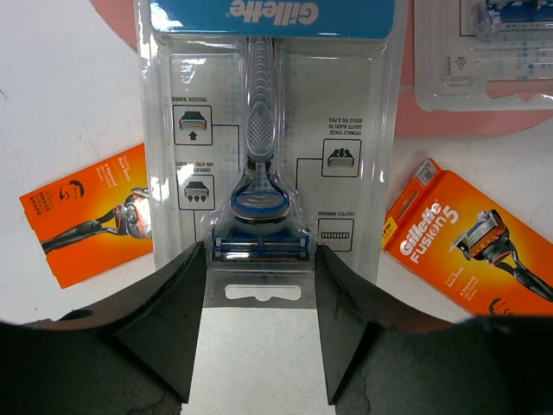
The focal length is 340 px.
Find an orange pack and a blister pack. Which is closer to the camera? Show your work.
Orange pack: at (446, 231), depth ≈ 32.7 cm
Blister pack: at (271, 95), depth ≈ 13.3 cm
Depths: 13.3 < 32.7
Answer: blister pack
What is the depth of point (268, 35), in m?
0.120
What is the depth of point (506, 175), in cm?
34.7
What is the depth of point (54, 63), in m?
0.343
